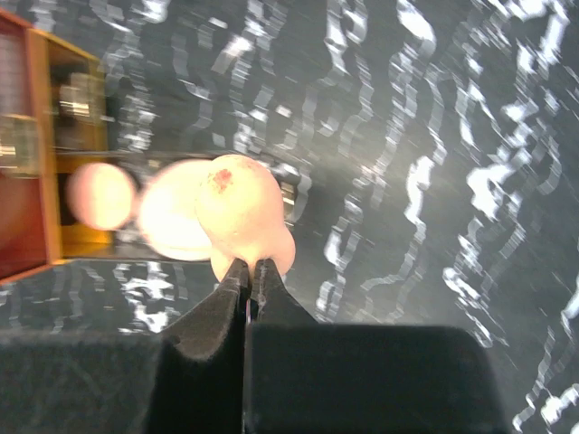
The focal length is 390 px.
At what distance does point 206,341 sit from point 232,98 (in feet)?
0.929

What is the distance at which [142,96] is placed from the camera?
33.2 centimetres

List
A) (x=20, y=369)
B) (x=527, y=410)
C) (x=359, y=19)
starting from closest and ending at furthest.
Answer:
1. (x=20, y=369)
2. (x=359, y=19)
3. (x=527, y=410)

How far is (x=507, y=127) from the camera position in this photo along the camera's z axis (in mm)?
310

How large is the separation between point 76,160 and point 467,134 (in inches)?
12.57

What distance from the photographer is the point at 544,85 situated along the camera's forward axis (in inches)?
12.01

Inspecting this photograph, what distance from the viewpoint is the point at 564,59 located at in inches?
11.88

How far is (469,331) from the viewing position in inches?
12.98

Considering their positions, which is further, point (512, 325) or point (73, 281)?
point (73, 281)

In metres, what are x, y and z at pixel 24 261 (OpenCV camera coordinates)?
(-0.170, 0.029, 0.243)

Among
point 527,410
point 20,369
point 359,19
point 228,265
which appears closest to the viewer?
point 20,369

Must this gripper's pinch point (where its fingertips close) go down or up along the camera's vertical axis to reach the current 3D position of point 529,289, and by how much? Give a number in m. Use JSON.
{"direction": "down", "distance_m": 0.040}

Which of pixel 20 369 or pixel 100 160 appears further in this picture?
pixel 100 160

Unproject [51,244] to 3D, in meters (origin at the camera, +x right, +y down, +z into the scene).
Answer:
(-0.167, 0.019, 0.266)

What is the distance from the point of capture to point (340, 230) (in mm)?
330

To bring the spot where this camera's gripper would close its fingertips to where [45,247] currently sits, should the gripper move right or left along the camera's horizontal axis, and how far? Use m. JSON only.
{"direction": "left", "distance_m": 0.155}

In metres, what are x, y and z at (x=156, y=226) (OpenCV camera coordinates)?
(-0.098, 0.007, 0.287)

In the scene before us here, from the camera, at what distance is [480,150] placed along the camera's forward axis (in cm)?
31.4

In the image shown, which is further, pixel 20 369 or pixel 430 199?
pixel 430 199

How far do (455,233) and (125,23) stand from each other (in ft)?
1.071

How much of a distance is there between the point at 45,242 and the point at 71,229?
0.288ft

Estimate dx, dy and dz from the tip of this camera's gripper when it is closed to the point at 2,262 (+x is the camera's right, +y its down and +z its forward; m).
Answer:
(-0.158, 0.008, 0.077)

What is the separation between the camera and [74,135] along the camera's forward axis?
0.298m

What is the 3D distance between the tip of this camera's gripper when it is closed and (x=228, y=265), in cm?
1.8

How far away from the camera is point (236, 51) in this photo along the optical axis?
32.2 cm

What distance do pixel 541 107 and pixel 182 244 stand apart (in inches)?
11.40

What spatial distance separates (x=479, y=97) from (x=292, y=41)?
15.4 centimetres
